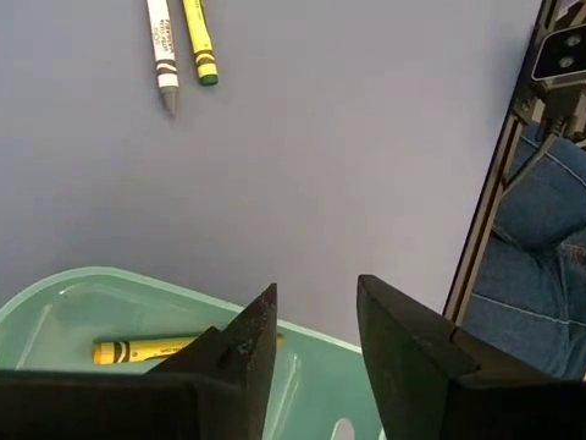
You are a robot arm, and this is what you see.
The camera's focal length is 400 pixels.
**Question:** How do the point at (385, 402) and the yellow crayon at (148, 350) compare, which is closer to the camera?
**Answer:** Closer: the point at (385, 402)

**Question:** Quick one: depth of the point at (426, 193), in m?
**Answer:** It's about 0.274 meters away.

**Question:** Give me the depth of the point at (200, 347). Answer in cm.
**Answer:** It's 6.4 centimeters away.

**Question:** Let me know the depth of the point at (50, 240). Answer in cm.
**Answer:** 15.8 centimeters from the camera.

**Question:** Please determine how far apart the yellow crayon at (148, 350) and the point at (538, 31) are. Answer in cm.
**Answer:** Around 36.7 centimeters, point to point.

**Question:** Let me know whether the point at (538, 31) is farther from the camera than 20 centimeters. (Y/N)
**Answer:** Y

